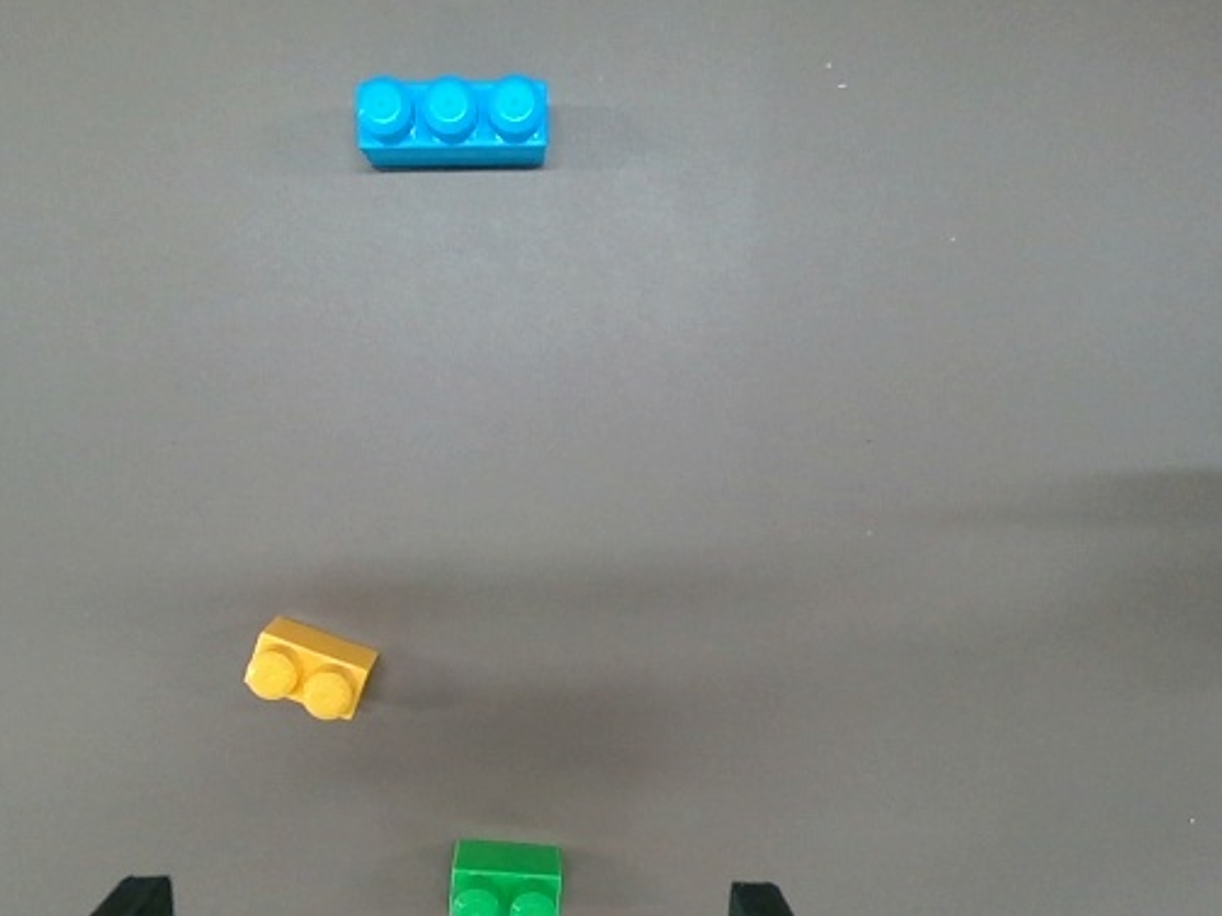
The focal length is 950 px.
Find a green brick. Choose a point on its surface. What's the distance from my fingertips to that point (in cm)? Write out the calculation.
Where the fingertips would meet: pixel (456, 903), depth ≈ 16.4 cm
Green brick: pixel (504, 883), depth ≈ 53.0 cm
Forward = object depth - fingertip depth = 53.0 - 16.4 = 36.6 cm
Right of the fingertips ≈ 0.4 cm
Down from the fingertips ≈ 12.7 cm
Distance = sqrt(forward^2 + right^2 + down^2) = sqrt(36.6^2 + 0.4^2 + 12.7^2) = 38.7 cm
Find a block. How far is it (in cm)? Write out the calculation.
Location: (445, 122)
Opposite edges: (358, 122), (547, 122)
Apparent size = 547 - 358 = 189 px
True size ≈ 9.2 cm
Depth = focal length * true size / apparent size = 950 * 9.2 / 189 = 46.2 cm
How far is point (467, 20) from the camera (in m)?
0.489
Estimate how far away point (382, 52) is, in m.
0.491
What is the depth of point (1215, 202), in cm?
50.8
